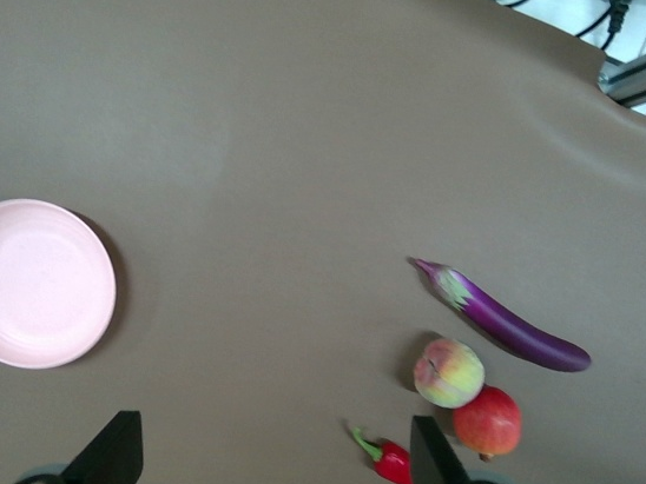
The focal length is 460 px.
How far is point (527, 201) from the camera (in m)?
0.559
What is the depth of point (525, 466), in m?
0.595
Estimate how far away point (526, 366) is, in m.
0.581
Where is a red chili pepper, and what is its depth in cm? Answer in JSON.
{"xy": [389, 457], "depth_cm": 55.6}
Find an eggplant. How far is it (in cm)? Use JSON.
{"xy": [509, 331], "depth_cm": 54.2}
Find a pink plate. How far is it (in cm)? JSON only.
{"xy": [27, 272], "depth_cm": 54.4}
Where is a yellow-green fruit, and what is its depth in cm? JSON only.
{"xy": [449, 372], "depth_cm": 50.5}
